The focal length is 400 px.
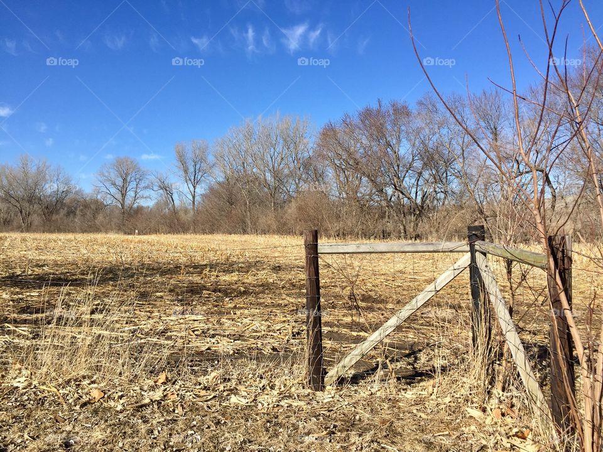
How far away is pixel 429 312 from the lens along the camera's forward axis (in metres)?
6.25

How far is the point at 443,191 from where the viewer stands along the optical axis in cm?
3109

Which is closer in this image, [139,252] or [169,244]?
[139,252]

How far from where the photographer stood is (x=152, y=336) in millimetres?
5320

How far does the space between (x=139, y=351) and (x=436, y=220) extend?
24.8 meters

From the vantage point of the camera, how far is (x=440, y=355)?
14.3 feet

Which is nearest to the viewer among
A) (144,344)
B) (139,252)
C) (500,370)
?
(500,370)

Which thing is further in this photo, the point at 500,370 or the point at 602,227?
the point at 500,370

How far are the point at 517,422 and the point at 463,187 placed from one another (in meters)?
27.5

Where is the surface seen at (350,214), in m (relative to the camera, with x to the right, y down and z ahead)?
(3.87, -0.92, 32.22)

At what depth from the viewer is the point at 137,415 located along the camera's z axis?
343cm

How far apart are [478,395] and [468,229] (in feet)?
4.96

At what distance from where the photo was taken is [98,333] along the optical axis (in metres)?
5.12

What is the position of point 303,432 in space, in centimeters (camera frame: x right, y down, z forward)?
(1, 163, 319)

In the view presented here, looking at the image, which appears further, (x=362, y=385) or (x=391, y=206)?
(x=391, y=206)

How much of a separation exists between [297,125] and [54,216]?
44.4 meters

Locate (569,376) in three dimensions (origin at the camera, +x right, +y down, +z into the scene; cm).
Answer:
(159, 90, 241)

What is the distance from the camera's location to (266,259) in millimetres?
13984

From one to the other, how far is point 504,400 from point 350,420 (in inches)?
53.9

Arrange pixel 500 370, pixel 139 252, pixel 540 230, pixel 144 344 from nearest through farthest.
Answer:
pixel 540 230
pixel 500 370
pixel 144 344
pixel 139 252

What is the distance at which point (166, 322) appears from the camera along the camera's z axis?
19.7 ft

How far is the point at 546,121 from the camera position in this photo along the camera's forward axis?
6.25 feet

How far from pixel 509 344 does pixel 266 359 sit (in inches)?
99.3
